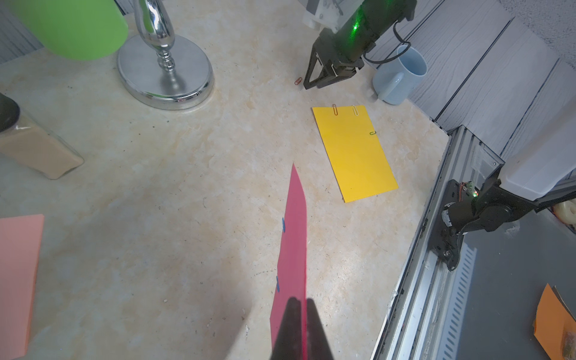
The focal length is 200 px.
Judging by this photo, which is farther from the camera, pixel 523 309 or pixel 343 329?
pixel 523 309

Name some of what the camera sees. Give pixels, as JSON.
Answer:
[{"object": "salmon sheet", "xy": [17, 280]}]

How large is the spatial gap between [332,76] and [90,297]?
47.3cm

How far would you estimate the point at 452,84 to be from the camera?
57.0 cm

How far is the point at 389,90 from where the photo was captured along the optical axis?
48.7 centimetres

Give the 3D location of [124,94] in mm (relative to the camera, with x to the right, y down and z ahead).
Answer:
(-281, -148, 330)

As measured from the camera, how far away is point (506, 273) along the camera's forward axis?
1.524 feet

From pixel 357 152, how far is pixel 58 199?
1.604 feet

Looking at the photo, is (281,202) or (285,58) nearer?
(281,202)

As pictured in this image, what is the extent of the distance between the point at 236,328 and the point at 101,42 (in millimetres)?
347

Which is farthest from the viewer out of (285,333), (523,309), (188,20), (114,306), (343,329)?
(523,309)

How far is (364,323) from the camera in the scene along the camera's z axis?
0.332 meters

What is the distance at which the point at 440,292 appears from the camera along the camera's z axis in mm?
394

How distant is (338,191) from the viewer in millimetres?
397

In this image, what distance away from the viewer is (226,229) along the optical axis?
31.2 cm

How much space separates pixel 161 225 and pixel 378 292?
0.366 m

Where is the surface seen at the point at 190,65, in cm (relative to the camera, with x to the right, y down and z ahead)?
(-18.9, -21.0, 36.1)

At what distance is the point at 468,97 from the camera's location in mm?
569
